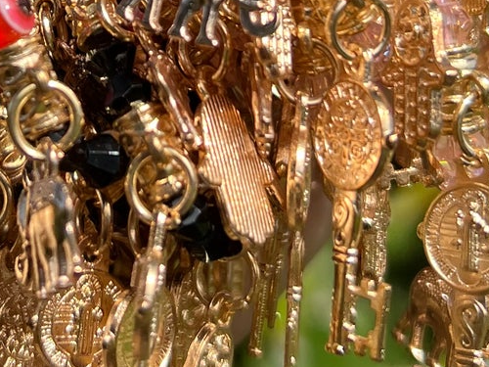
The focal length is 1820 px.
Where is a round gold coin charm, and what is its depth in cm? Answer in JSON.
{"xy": [473, 236], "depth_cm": 18.3}
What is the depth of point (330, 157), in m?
0.19
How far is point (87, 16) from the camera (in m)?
0.19
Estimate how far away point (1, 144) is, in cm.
18.5
